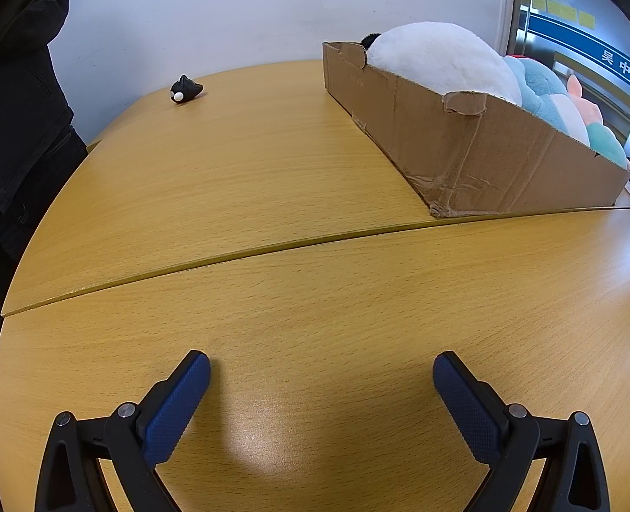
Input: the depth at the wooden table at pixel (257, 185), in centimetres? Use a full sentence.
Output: The z-distance from the camera to the wooden table at pixel (257, 185) is 19.8 cm.
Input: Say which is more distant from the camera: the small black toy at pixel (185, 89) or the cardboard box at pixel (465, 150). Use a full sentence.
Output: When the small black toy at pixel (185, 89) and the cardboard box at pixel (465, 150) are compared by camera distance, the farther is the small black toy.
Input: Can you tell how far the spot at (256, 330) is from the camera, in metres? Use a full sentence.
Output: From the lens, the spot at (256, 330) is about 0.122 m away.
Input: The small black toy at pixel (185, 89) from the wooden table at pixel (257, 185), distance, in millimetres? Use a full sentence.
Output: The actual distance between the small black toy at pixel (185, 89) and the wooden table at pixel (257, 185) is close to 388 mm.
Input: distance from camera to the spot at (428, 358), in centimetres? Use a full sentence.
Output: The camera sees the spot at (428, 358) at a depth of 11.0 cm.
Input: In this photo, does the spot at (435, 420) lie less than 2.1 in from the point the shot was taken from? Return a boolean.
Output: False
